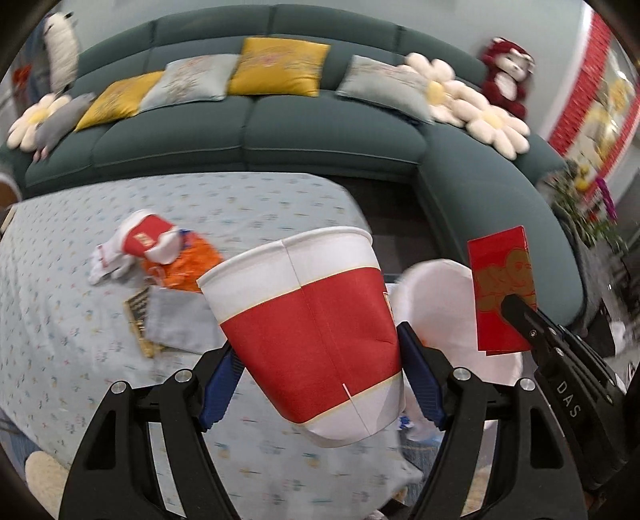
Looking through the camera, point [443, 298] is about 41 centimeters away.
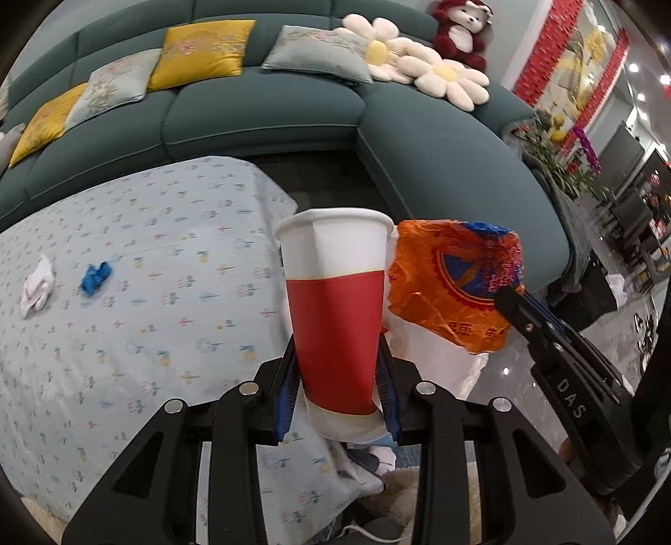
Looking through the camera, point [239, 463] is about 4 centimeters away.
